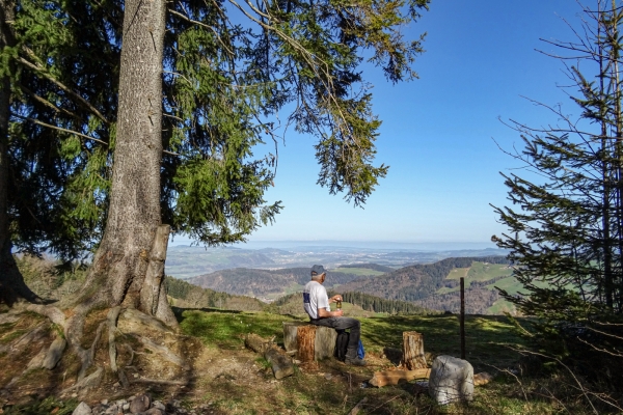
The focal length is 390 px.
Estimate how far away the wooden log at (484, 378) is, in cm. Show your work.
Opposite edges: (473, 381), (492, 376)
True size ≈ 29.8 cm
Apparent size = sqrt((492 - 473)^2 + (381 - 376)^2) = 20 px
Depth = focal length * true size / apparent size = 390 * 29.8 / 20 = 581.1 cm
